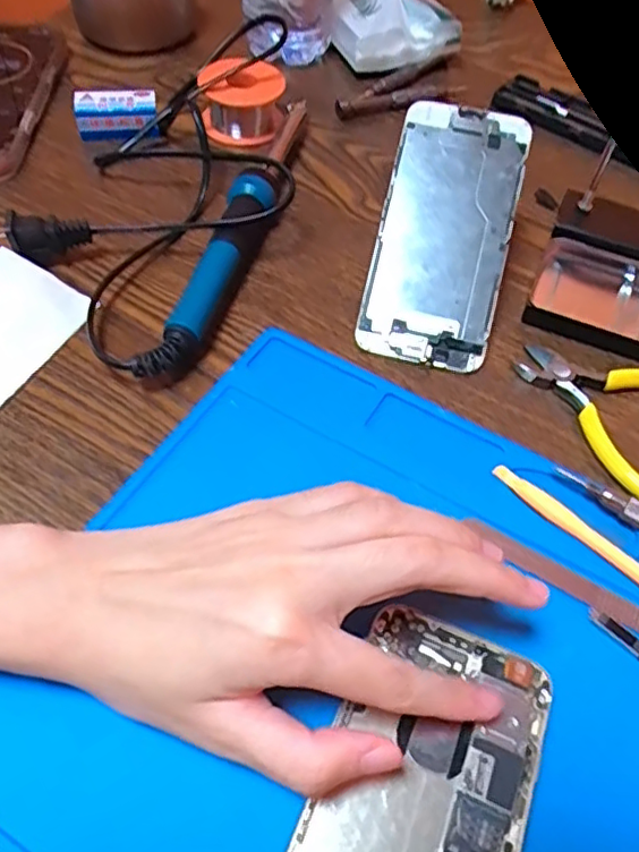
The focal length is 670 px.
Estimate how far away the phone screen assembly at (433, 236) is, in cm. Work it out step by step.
Opposite edges: (472, 108), (416, 365)
True size parallel to the image plane ≈ 13.3 cm
Apparent size = sqrt((472 - 416)^2 + (365 - 108)^2) = 263 px
Depth = focal length * true size / apparent size = 670 * 13.3 / 263 = 33.9 cm
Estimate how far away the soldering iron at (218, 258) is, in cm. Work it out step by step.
Opposite edges: (305, 104), (149, 381)
True size parallel to the image plane ≈ 17.5 cm
Apparent size = sqrt((305 - 149)^2 + (381 - 104)^2) = 318 px
Depth = focal length * true size / apparent size = 670 * 17.5 / 318 = 36.9 cm
